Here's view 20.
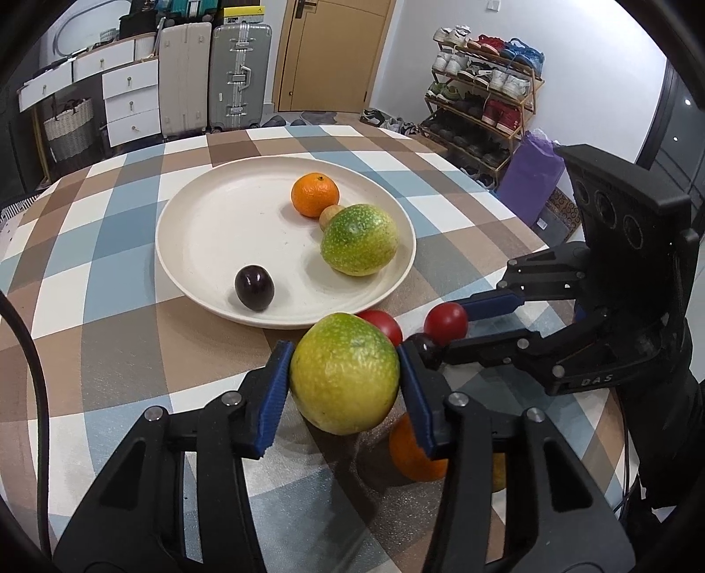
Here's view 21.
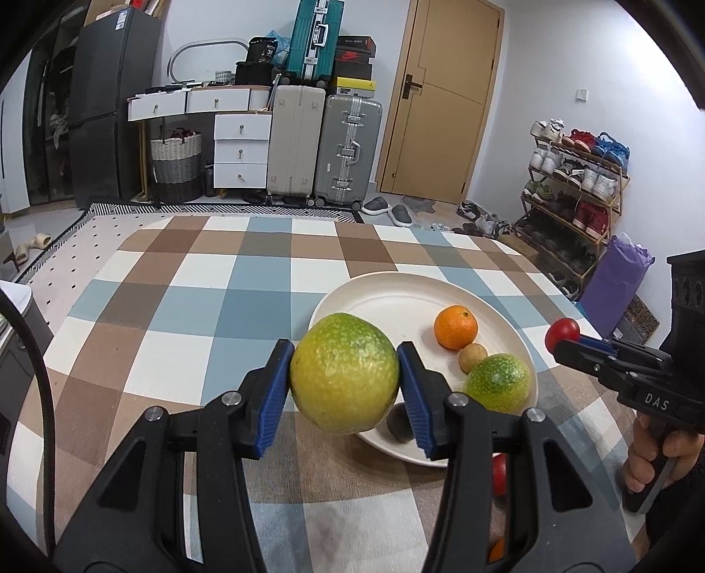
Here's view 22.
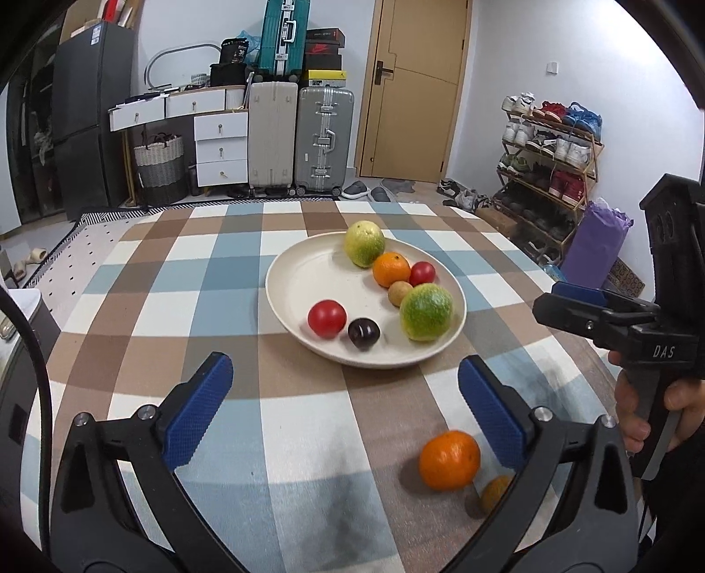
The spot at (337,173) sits 1.707 m from the camera.
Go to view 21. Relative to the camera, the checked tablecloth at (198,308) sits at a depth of 0.222 m.
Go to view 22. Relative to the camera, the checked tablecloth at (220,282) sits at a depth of 0.277 m.
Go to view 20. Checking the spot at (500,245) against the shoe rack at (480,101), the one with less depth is the spot at (500,245).
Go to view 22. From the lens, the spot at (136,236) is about 0.335 m away.
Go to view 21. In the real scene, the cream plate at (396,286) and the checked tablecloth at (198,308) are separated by 0.196 m, point to point.
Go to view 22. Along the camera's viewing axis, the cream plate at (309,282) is 0.287 m out.
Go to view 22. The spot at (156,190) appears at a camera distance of 1.407 m.
